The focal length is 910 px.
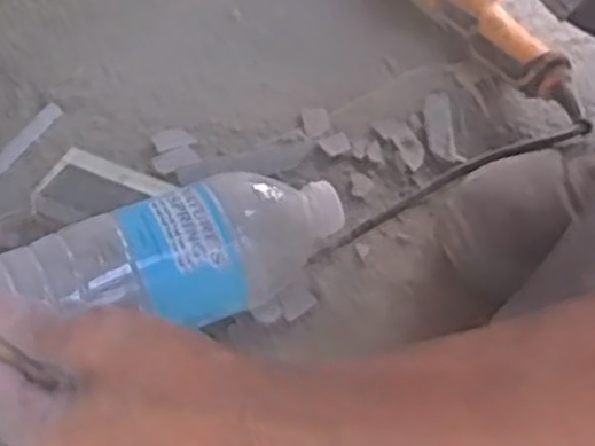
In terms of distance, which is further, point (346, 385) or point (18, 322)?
point (18, 322)

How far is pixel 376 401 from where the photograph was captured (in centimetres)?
33.8

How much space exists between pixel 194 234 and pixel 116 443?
0.483 ft

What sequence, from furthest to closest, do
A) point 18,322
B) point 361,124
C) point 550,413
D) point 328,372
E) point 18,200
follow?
point 361,124 > point 18,200 > point 18,322 > point 328,372 > point 550,413

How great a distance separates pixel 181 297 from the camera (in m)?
0.489

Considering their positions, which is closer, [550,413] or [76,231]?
[550,413]

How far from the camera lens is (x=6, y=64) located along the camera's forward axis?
0.682m

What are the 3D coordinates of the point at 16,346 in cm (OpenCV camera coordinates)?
(-12.5, 5.5, 39.6)

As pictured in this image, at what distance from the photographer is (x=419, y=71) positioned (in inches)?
27.03

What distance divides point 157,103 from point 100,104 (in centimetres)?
4.2

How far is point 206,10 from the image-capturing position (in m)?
0.732

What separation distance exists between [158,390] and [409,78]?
401 mm

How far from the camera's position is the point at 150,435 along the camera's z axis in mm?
353

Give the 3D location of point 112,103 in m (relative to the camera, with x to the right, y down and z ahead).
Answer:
(-0.136, -0.087, 0.656)

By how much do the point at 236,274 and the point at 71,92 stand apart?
9.69 inches

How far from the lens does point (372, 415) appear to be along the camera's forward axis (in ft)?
1.103

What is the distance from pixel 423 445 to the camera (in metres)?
0.327

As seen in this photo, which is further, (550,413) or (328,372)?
(328,372)

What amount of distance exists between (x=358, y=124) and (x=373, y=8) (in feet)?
0.457

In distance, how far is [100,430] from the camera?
351 mm

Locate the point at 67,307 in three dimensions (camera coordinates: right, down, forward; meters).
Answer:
(-0.123, 0.045, 0.474)

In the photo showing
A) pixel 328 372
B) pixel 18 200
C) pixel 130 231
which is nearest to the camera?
pixel 328 372
